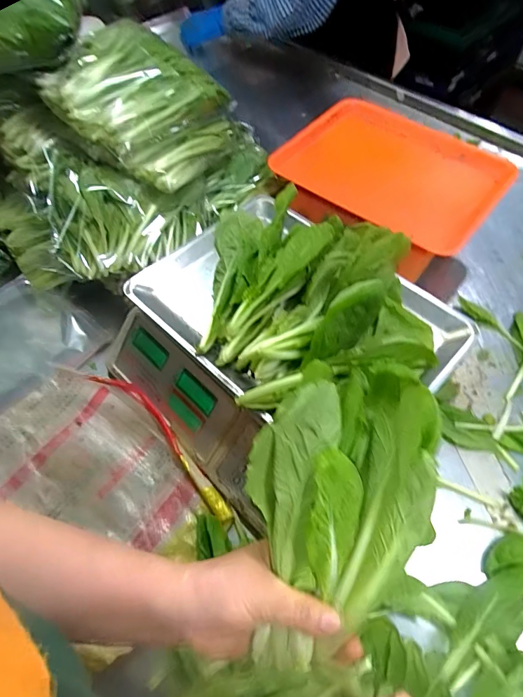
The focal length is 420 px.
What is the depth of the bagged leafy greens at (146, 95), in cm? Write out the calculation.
Edges: (78, 41), (207, 171)
True size ≈ 24.5 cm
Size in the image = √((207 - 78)² + (171 - 41)²) = 183 px
Distance from the camera = focal length · true size / size in the image = 420 · 24.5 / 183 = 56.2 cm
